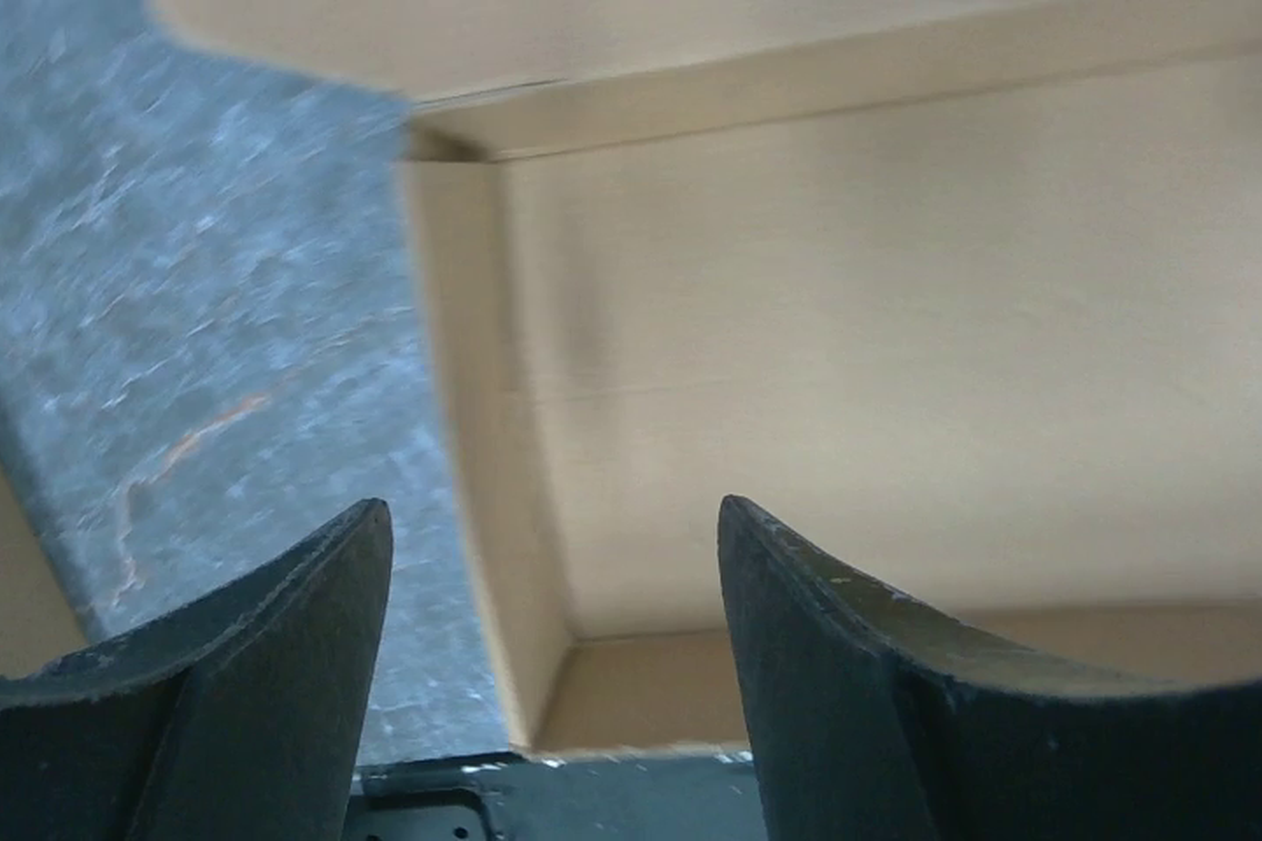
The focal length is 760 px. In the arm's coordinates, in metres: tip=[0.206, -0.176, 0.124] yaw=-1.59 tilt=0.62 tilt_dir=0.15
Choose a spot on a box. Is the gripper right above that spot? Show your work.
Box: at (852, 249)
Spot straight below the gripper: (595, 385)
Gap right in the image ≈ 0.082 m
Gap up in the image ≈ 0.047 m
Image right, in the arm's axes = (cos(yaw), sin(yaw)) = (cos(-1.59), sin(-1.59)) = (-0.019, -1.000)
Image up, in the arm's axes = (-sin(yaw), cos(yaw)) = (1.000, -0.019)
Move = gap right · image right + gap up · image up = 0.082 · (-0.019, -1.000) + 0.047 · (1.000, -0.019) = (0.045, -0.083) m
Goal = tip + move = (0.206, -0.176) + (0.045, -0.083) = (0.251, -0.259) m
Distance to move = √(0.045² + (-0.083)²) = 0.094 m
Lined up (within 0.02 m)? 0.094 ≥ 0.02, so no
